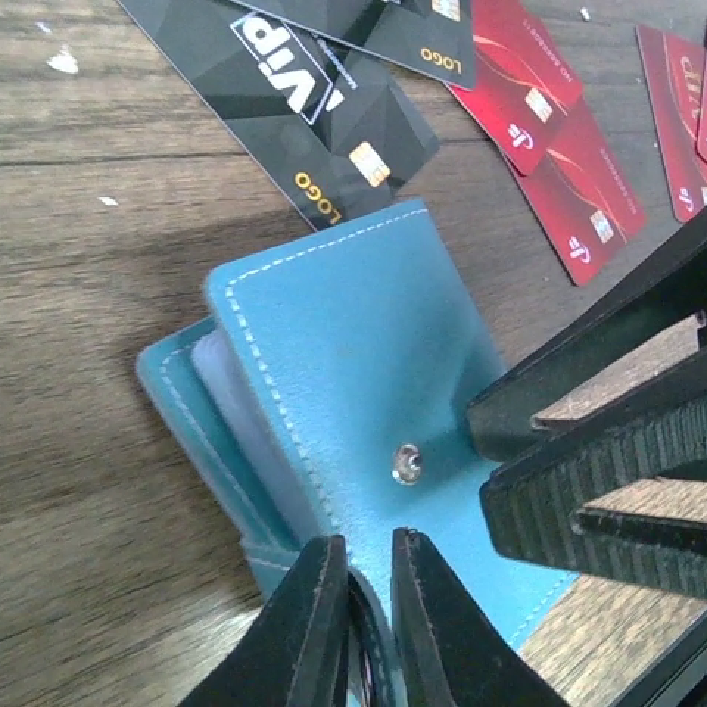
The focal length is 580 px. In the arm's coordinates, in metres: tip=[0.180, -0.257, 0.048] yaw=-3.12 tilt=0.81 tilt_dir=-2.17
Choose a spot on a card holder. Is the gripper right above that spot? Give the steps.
Card holder: pixel (342, 352)
Going straight down, the gripper lands at: (278, 545)
Offset right in the image ≈ 0.002 m
Offset up in the image ≈ 0.040 m
Image right, in the arm's axes = (cos(yaw), sin(yaw)) = (cos(-3.12), sin(-3.12)) = (-1.000, -0.022)
Image up, in the arm's axes = (-sin(yaw), cos(yaw)) = (0.022, -1.000)
Move = offset right × image right + offset up × image up = 0.002 × (-1.000, -0.022) + 0.040 × (0.022, -1.000) = (-0.001, -0.040) m
New position = tip + move = (0.180, -0.257) + (-0.001, -0.040) = (0.179, -0.297) m
Distance to move = √((-0.001)² + (-0.040)²) = 0.040 m
Lined up (within 0.02 m)? 0.040 ≥ 0.02, so no
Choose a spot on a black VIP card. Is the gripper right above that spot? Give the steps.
Black VIP card: pixel (323, 117)
Going straight down, the gripper lands at: (278, 545)
Offset right in the image ≈ 0.008 m
Offset up in the image ≈ 0.108 m
Image right, in the arm's axes = (cos(yaw), sin(yaw)) = (cos(-3.12), sin(-3.12)) = (-1.000, -0.022)
Image up, in the arm's axes = (-sin(yaw), cos(yaw)) = (0.022, -1.000)
Move = offset right × image right + offset up × image up = 0.008 × (-1.000, -0.022) + 0.108 × (0.022, -1.000) = (-0.006, -0.108) m
New position = tip + move = (0.180, -0.257) + (-0.006, -0.108) = (0.174, -0.365) m
Distance to move = √((-0.006)² + (-0.108)²) = 0.108 m
Lined up (within 0.02 m)? 0.108 ≥ 0.02, so no
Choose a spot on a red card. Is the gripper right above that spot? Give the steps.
Red card: pixel (526, 92)
Going straight down, the gripper lands at: (278, 545)
Offset right in the image ≈ 0.084 m
Offset up in the image ≈ 0.141 m
Image right, in the arm's axes = (cos(yaw), sin(yaw)) = (cos(-3.12), sin(-3.12)) = (-1.000, -0.022)
Image up, in the arm's axes = (-sin(yaw), cos(yaw)) = (0.022, -1.000)
Move = offset right × image right + offset up × image up = 0.084 × (-1.000, -0.022) + 0.141 × (0.022, -1.000) = (-0.081, -0.143) m
New position = tip + move = (0.180, -0.257) + (-0.081, -0.143) = (0.099, -0.400) m
Distance to move = √((-0.081)² + (-0.143)²) = 0.164 m
Lined up (within 0.02 m)? 0.164 ≥ 0.02, so no
